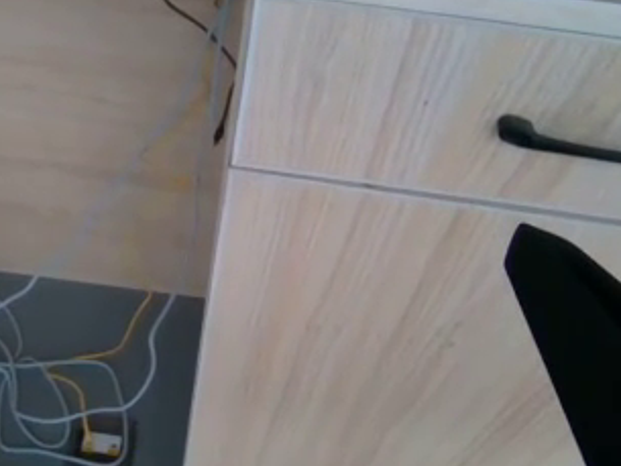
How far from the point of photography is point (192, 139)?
104.9 centimetres

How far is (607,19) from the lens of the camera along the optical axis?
0.402 m

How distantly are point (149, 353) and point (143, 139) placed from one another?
16.30 inches

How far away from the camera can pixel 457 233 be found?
52.7cm

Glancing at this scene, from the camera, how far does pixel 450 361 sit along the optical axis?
653 mm

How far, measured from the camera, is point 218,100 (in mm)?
996

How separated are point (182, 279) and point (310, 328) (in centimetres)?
71.6

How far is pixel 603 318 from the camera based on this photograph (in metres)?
0.106

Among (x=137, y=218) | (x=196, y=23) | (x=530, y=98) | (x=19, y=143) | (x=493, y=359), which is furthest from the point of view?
(x=137, y=218)

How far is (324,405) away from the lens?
721mm

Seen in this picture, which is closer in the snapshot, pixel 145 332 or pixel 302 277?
pixel 302 277

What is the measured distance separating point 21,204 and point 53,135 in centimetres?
18.3

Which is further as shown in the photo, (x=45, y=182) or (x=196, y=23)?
(x=45, y=182)

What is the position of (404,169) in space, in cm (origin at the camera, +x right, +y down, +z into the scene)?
(6.2, -4.2, 48.3)

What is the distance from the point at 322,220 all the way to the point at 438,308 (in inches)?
5.60

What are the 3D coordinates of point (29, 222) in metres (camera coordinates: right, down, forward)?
(-0.508, -0.019, 1.193)

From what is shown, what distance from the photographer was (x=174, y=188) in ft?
3.696

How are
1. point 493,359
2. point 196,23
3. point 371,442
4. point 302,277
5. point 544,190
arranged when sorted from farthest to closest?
point 196,23
point 371,442
point 493,359
point 302,277
point 544,190

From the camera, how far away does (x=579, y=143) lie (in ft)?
1.529

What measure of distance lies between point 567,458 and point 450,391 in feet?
0.635

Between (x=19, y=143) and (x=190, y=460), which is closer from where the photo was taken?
(x=190, y=460)

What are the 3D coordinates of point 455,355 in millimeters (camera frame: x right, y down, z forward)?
(129, 112, 643)

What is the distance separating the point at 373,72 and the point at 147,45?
59.5 centimetres
